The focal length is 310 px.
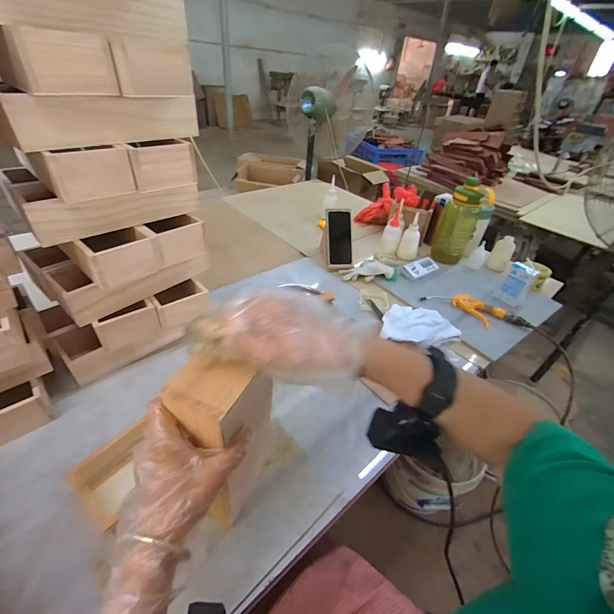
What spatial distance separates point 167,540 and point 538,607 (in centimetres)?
27.5

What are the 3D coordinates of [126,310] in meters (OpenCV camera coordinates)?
(-0.341, 0.006, 0.595)

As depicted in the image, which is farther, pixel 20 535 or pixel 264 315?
pixel 20 535

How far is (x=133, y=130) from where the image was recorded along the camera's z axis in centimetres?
49.0

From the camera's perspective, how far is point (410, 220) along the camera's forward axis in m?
1.148

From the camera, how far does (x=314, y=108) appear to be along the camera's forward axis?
1.712 m

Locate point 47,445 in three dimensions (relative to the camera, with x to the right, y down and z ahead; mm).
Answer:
(-416, 222, 505)

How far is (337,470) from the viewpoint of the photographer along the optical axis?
1.683 ft

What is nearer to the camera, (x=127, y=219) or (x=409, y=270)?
(x=127, y=219)

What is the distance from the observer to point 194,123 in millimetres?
571

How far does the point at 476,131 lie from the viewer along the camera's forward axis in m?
2.095

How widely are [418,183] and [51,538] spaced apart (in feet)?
7.905

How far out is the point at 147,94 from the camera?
1.479 ft

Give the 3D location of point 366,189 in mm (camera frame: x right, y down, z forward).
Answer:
(505, -1007, 2687)

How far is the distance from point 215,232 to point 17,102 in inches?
29.27

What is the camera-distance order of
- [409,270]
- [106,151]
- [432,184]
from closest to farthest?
[106,151]
[409,270]
[432,184]

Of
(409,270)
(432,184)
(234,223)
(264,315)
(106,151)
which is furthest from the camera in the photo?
(432,184)

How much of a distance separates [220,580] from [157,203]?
57.2 cm

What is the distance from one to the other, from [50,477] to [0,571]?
0.373ft

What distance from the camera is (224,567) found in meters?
0.398

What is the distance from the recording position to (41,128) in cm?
41.4

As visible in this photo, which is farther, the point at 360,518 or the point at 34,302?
the point at 360,518

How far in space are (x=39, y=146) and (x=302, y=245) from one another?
2.464 ft
